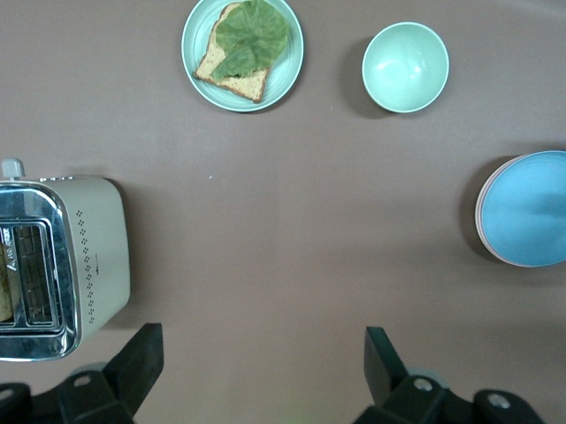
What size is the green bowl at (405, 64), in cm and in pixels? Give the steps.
Physical size ≈ 13.6 cm
Edges: (405, 22), (405, 112)
Size in pixels = 112 - 22 = 90 px
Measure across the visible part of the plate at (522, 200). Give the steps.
Physical size ≈ 18.8 cm
Edges: (520, 156), (520, 265)
Size in pixels = 265 - 156 = 109 px
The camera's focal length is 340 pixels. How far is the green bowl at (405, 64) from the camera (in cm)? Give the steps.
Distance = focal length · physical size / size in pixels = 340 · 13.6 / 90 = 51.4 cm
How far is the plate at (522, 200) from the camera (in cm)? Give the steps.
Distance = focal length · physical size / size in pixels = 340 · 18.8 / 109 = 58.6 cm
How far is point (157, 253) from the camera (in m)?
0.628
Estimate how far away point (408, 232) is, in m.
0.617
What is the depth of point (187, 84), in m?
0.583
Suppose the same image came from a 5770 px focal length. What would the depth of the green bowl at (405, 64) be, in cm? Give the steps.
Distance = focal length · physical size / size in pixels = 5770 · 13.6 / 90 = 871.9 cm
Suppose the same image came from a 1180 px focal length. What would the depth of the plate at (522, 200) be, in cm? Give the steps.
Distance = focal length · physical size / size in pixels = 1180 · 18.8 / 109 = 203.5 cm
